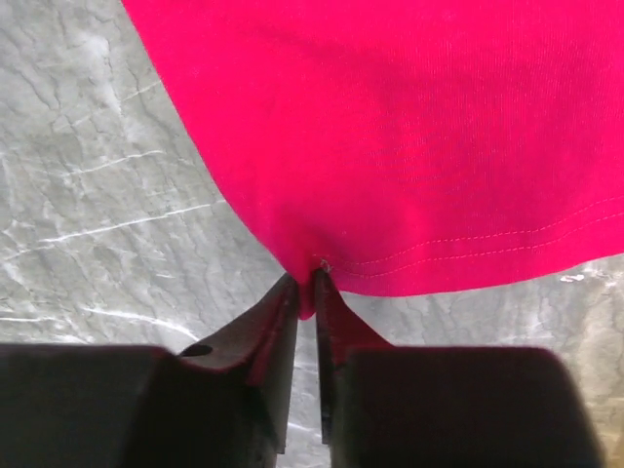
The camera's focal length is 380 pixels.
the spot at pixel <276, 204> range from camera (millimetres): 133
the spot at pixel <398, 183> distance from the spot at pixel <458, 153> (millimetres): 21
the spot at pixel <458, 153> z-depth (millimetres): 122
the spot at pixel <398, 183> camera depth (millimetres): 128
line length the spot at pixel <86, 198> to the spot at pixel <294, 243> (millimetres): 77
estimated depth of the spot at pixel <201, 251> (millimetres): 147
the spot at pixel <539, 244> distance from lens (millimetres): 136
